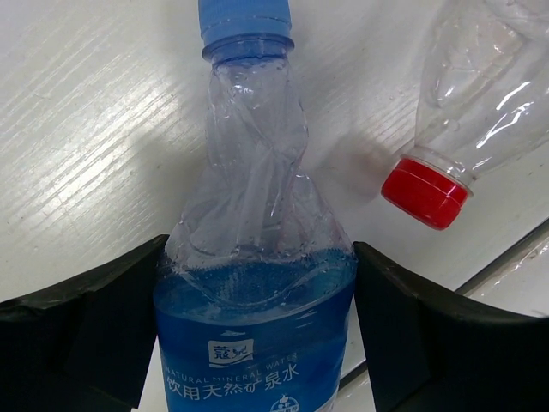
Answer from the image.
For this photo, is the red cap at <426, 191> or the crumpled blue-labelled bottle at <257, 257> closer to the camera?
The crumpled blue-labelled bottle
How distant is the crumpled blue-labelled bottle at <257, 257> from pixel <476, 27> (millimeters)? Roughly is fine.
~152 mm
Where along the depth axis is pixel <180, 80>, counting from the camera (millimeters)? Roughly is fine.
~142 mm
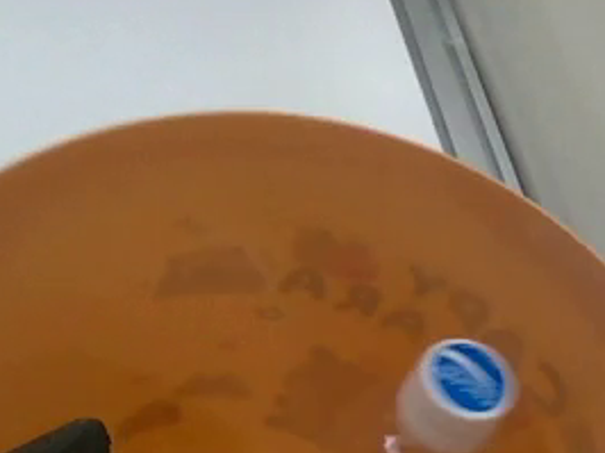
For this photo, is pixel <446, 14> or pixel <553, 260> closer to the camera?
Pixel <553, 260>
How distant is pixel <164, 231> from pixel <155, 253> (millimeters)? Roughly is fine.
~10 mm
Where along the depth axis is pixel <60, 406>, counting from the camera (millimeters)? Roughly is fine.
~311 mm
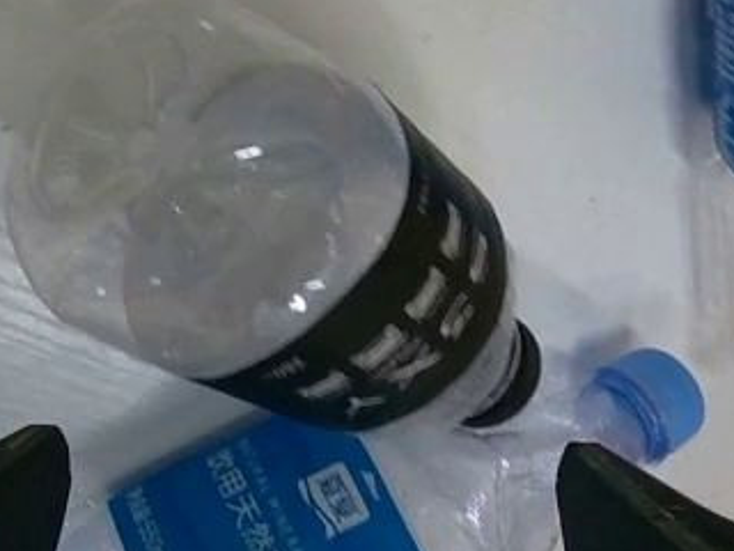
For this photo, is pixel <668, 138> or the black-labelled bottle at <276, 239> closer to the camera?
The black-labelled bottle at <276, 239>
How distant is pixel <404, 228> from the black-labelled bottle at <276, 239> (millimeters)? Roughly is fine.
~21 mm
Where along the depth axis is pixel <567, 494>, counting from the camera (millimeters)? Roughly is fine.
~140 mm
